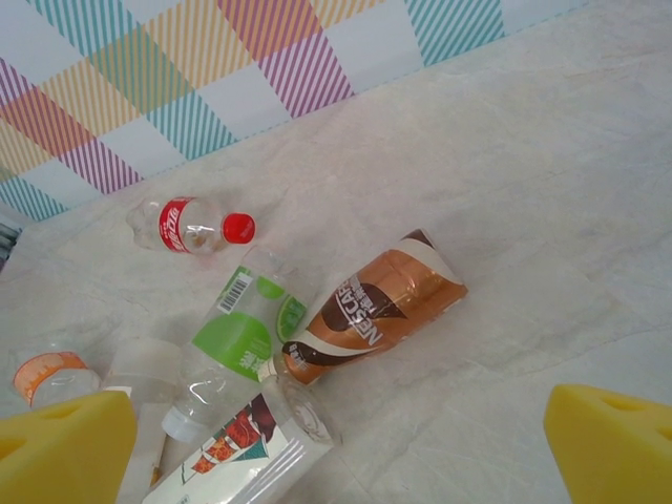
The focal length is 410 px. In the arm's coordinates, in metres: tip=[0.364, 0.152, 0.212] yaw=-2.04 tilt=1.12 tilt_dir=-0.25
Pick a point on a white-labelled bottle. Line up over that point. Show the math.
White-labelled bottle: at (247, 457)
Where the gripper would land: (476, 490)
Gap right in the picture: about -0.118 m
Gap up in the picture: about 0.018 m
Picture right, in the arm's axes = (cos(yaw), sin(yaw)) = (cos(-2.04), sin(-2.04)) = (-0.452, -0.892)
Picture up, in the arm's axes = (-sin(yaw), cos(yaw)) = (0.892, -0.452)
Move = gap right * picture right + gap up * picture up = -0.118 * (-0.452, -0.892) + 0.018 * (0.892, -0.452) = (0.069, 0.097) m
Goal = tip + move = (0.364, 0.152) + (0.069, 0.097) = (0.433, 0.249) m
Length of the move = sqrt(0.069^2 + 0.097^2) = 0.119 m
Lined up before the move (within 0.02 m)? 0.119 >= 0.02, so no
